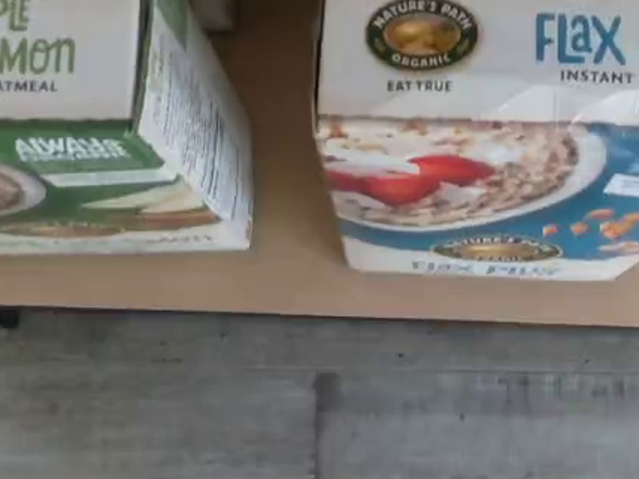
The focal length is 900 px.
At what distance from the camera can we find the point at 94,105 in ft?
0.783

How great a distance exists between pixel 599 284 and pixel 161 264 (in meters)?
0.209

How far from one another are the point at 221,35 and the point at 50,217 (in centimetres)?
16.1

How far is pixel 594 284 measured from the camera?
42.0 cm

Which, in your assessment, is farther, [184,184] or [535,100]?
[184,184]

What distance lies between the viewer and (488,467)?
48.8 centimetres

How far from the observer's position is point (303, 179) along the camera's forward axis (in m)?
0.437

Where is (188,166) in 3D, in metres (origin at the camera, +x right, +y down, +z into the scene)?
(-0.042, -0.024, 0.295)

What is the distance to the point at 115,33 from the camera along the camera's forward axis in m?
0.242

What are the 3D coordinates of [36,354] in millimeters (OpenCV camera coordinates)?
(-158, 64, 518)

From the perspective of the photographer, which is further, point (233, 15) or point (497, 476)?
point (497, 476)

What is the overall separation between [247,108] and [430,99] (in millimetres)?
227

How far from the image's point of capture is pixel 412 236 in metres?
0.329

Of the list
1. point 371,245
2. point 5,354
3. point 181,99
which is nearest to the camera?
point 181,99

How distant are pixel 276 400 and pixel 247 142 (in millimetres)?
159

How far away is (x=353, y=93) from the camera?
0.759ft

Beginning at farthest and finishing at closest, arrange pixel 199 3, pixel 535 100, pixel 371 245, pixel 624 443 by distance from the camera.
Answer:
pixel 624 443 > pixel 199 3 > pixel 371 245 > pixel 535 100

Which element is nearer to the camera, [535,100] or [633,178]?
[535,100]

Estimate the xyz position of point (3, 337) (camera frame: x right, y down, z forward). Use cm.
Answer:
(-17.7, 5.5, 52.1)

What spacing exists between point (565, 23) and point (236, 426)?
33.5 centimetres

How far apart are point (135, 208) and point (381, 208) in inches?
3.48

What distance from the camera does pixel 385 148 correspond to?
0.796ft

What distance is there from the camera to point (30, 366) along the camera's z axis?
0.518m
